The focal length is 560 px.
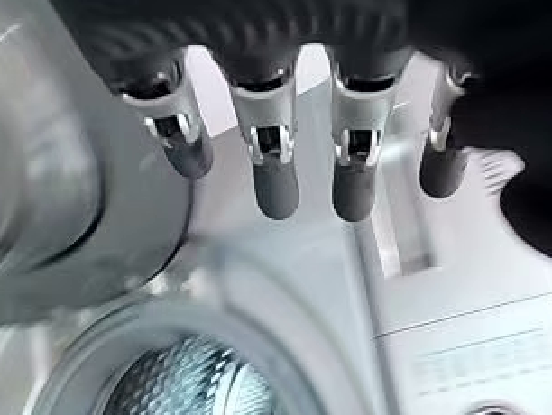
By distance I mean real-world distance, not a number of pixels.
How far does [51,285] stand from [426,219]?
0.29m

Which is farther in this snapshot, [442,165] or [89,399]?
[89,399]

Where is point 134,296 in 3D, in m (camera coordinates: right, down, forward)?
(-0.118, 0.076, 0.477)

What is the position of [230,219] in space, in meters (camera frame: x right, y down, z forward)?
(-0.035, 0.010, 0.442)

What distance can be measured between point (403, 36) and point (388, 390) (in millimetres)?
322

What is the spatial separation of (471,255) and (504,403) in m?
0.10

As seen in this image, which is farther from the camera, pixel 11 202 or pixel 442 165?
pixel 11 202

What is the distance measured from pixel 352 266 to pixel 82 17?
317mm

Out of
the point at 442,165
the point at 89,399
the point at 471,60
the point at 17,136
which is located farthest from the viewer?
the point at 89,399

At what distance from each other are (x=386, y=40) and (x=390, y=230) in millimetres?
309

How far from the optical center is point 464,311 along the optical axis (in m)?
0.35

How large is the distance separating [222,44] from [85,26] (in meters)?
0.02

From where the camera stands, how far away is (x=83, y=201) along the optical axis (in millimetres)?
359

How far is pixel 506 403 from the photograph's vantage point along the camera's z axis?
32.3 centimetres

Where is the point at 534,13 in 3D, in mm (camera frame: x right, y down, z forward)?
(25, -19, 56)

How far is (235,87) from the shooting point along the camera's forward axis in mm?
141

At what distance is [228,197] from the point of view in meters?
0.45

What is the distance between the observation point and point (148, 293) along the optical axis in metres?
0.47

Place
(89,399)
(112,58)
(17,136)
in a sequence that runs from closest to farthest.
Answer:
1. (112,58)
2. (17,136)
3. (89,399)

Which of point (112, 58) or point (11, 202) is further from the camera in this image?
point (11, 202)

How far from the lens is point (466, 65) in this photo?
0.220ft

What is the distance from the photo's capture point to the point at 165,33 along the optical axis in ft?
0.29

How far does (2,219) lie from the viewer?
0.36 metres
